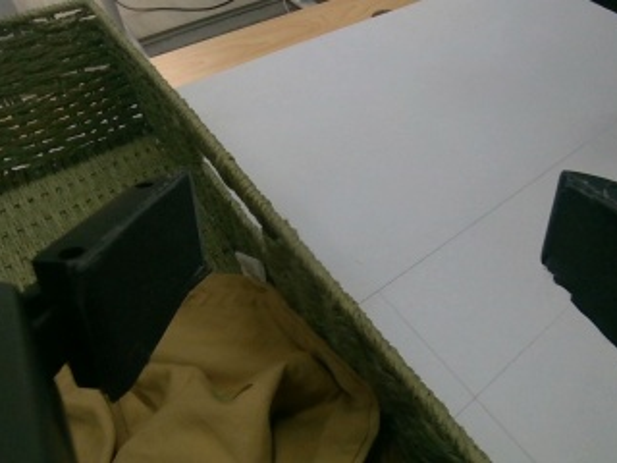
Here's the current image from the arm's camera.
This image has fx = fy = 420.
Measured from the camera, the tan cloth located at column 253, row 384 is 187 millimeters away.
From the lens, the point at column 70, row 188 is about 347 millimeters away.
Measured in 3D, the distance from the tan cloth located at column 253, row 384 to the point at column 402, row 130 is 288 millimeters.
